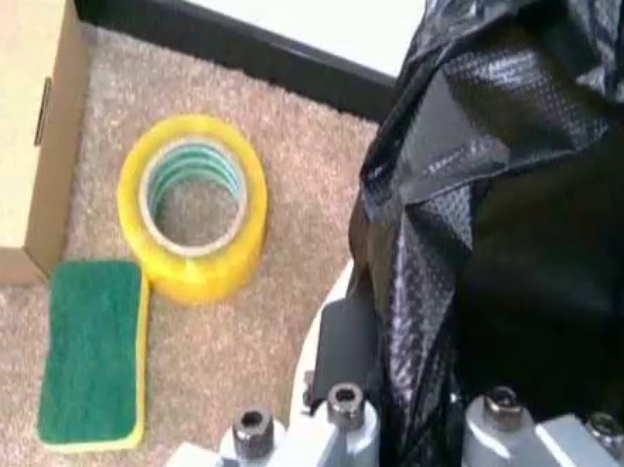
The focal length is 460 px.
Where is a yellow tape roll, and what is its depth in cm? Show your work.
Position in the image: (184, 147)
Opposite edges: (118, 209), (266, 209)
Apparent size = 266 - 118 = 148 px
Physical size ≈ 12.1 cm
Depth = focal length * physical size / apparent size = 460 * 12.1 / 148 = 37.6 cm
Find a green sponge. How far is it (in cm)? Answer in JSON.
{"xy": [94, 385], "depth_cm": 33.9}
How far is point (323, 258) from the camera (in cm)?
43.7
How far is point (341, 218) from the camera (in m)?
0.45
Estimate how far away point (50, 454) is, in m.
0.34
